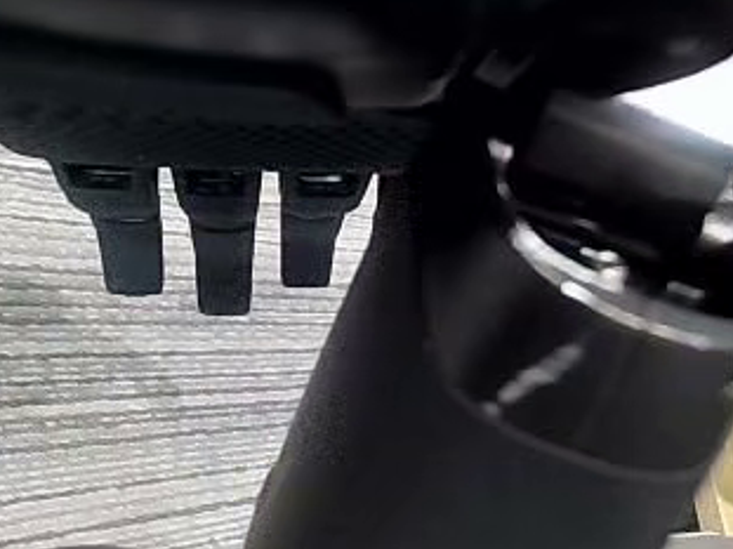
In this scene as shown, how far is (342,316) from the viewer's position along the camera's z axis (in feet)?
0.24

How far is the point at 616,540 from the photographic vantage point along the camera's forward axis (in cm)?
6.3

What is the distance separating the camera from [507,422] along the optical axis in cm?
5.9

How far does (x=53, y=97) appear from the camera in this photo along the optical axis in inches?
2.33

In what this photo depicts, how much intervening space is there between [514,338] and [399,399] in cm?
1.2

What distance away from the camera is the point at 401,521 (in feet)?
0.21

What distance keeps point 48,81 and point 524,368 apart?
0.04 meters

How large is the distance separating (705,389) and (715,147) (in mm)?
20

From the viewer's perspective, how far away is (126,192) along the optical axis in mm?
111

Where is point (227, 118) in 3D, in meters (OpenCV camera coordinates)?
(-0.013, -0.014, 0.066)

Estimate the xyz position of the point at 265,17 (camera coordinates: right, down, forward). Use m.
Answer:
(-0.007, -0.018, 0.051)

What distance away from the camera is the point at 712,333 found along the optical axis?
5.7 cm

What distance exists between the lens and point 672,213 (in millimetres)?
63

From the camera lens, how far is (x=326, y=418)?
72 mm

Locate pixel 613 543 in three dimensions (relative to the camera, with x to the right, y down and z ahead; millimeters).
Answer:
(21, 23, 63)
